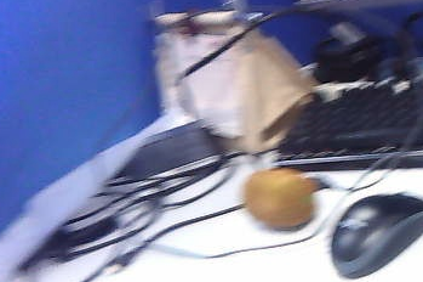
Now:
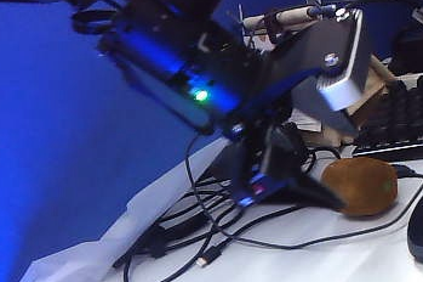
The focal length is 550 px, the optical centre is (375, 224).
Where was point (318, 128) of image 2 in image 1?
[236, 134]
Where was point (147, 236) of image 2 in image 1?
[53, 238]
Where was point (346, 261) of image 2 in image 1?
[266, 273]
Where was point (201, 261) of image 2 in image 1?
[115, 267]
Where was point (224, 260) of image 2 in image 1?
[139, 266]
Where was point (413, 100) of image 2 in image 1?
[334, 112]
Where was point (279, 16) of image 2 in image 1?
[197, 18]
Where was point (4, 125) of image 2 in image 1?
out of view
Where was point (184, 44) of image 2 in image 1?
moved
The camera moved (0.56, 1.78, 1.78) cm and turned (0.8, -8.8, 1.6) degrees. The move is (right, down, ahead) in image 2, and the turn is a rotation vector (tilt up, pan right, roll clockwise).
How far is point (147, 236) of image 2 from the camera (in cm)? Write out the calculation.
Match in image 1: (53, 238)
Lens distortion: small
Corrected for the turn = (53, 238) rotated by (-0.8, 8.8, -1.6) degrees = (158, 252)
Shift in y = 252 - 236 = 16 px
Pixels from centre = 252 - 224 = 28 px
Depth = (focal length · move down - pixels from centre · move ahead) / shift = (550 · 1.78 - 28 · 1.78) / 16 = (979 - 49.84) / 16 = 929.16 / 16 = 58.1 cm
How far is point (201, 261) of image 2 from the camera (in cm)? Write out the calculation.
Match in image 1: (115, 267)
Lens distortion: small
Corrected for the turn = (115, 267) rotated by (-0.8, 8.8, -1.6) degrees = (213, 278)
Shift in y = 278 - 261 = 17 px
Pixels from centre = 278 - 224 = 54 px
Depth = (focal length · move down - pixels from centre · move ahead) / shift = (550 · 1.78 - 54 · 1.78) / 17 = (979 - 96.12) / 17 = 882.88 / 17 = 51.9 cm
